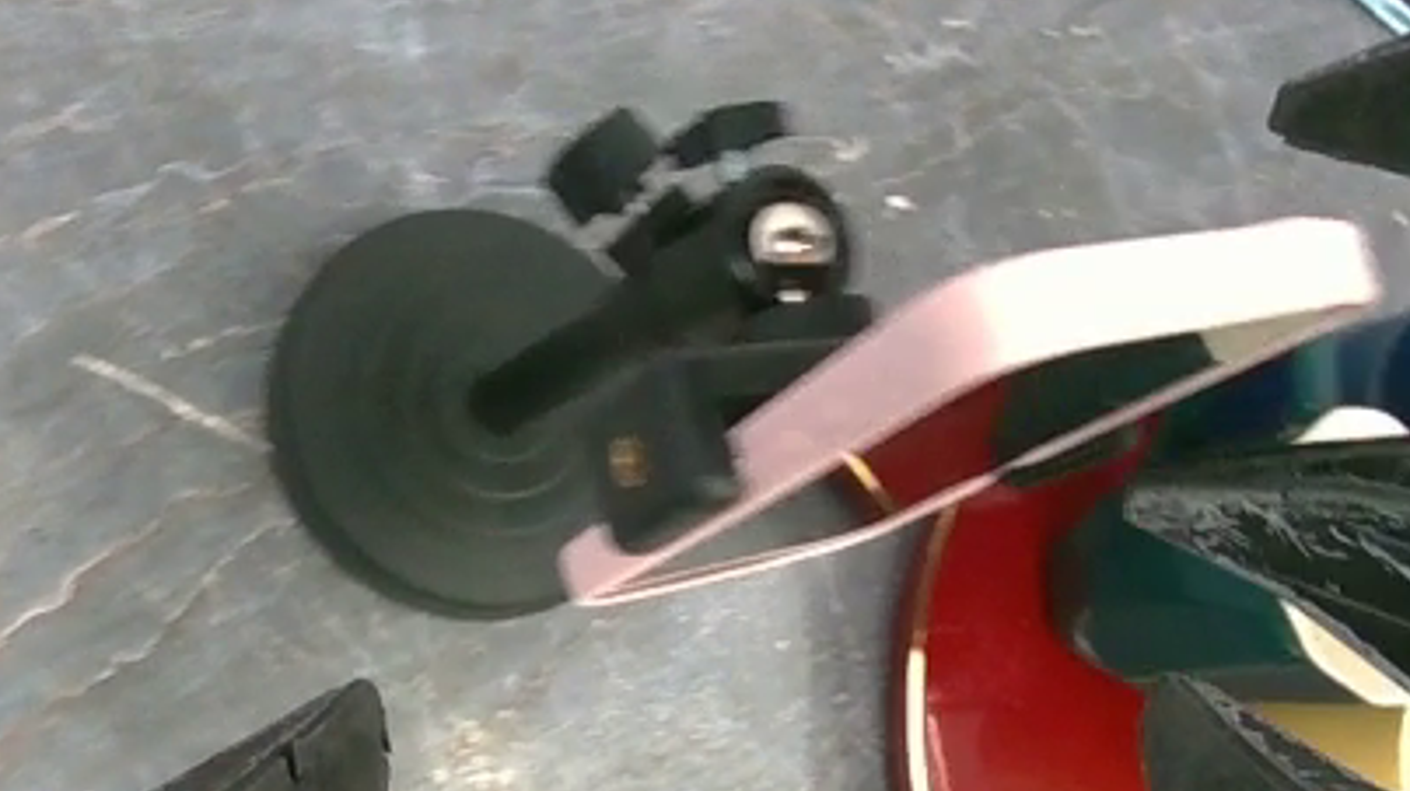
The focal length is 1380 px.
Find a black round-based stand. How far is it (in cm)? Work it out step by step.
Pixel: (435, 502)
Edge pixels: (417, 606), (452, 213)
Apparent size = √((452 - 417)² + (606 - 213)²) = 395 px
Actual size ≈ 10.7 cm
Distance from the camera = focal length × actual size / apparent size = 1380 × 10.7 / 395 = 37.4 cm
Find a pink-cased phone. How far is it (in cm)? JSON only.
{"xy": [1275, 285], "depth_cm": 17.7}
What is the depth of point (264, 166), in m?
0.360
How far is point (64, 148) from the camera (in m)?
0.337
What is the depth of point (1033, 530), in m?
0.466
